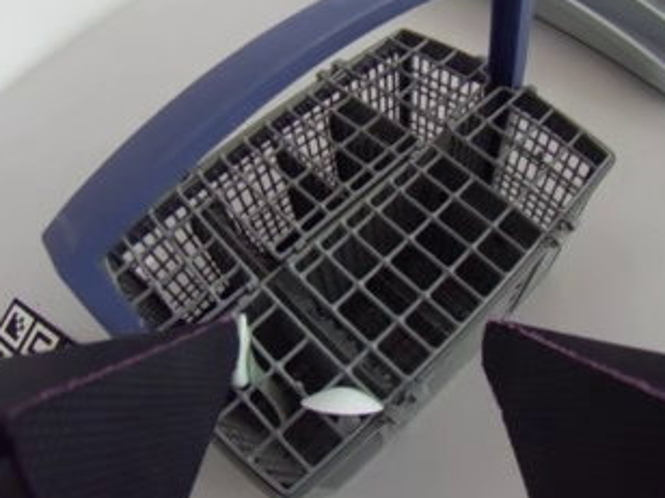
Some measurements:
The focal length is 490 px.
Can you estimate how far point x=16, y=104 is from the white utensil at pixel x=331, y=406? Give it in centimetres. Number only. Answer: 55.3
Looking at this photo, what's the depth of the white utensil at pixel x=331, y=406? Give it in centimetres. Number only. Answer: 15.7
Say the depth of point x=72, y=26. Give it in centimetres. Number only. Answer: 53.7
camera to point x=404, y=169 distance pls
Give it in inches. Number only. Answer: 8.5
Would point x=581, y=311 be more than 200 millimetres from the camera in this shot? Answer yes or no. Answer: Yes
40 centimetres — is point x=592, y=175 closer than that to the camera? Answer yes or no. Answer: Yes
